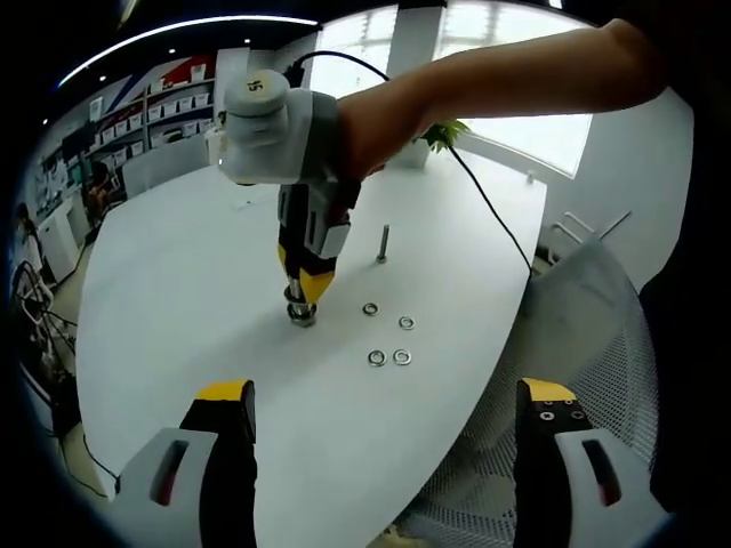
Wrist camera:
Out of the spot at (345,103) and the spot at (474,186), which one is the farther away?

the spot at (474,186)

Where along the depth axis is the spot at (431,435), counting from the camera, in cm? A rough figure will do.

18 centimetres

Camera-to-spot at (224,368) range, in cm? A rough figure will do.

20 centimetres

